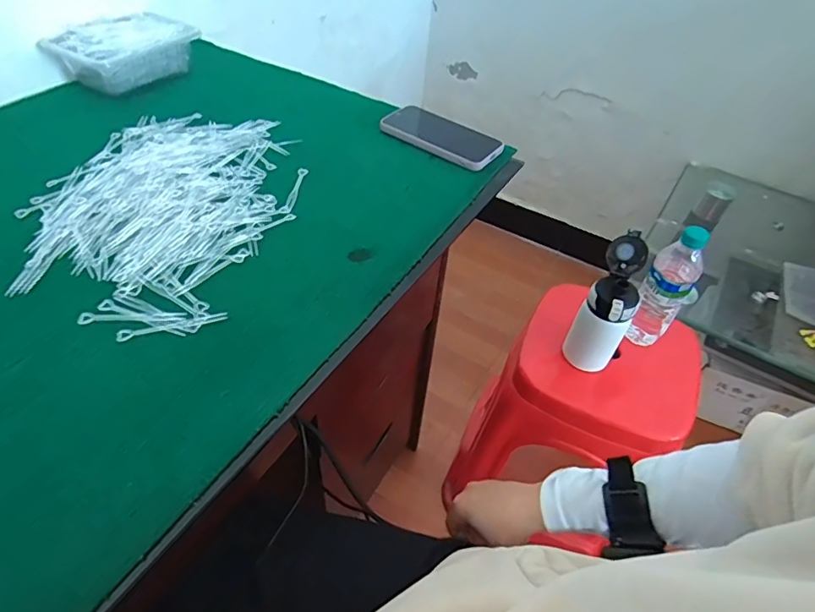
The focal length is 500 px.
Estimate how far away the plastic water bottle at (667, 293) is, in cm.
78.7
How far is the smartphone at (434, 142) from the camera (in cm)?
66.4
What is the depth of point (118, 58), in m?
0.681
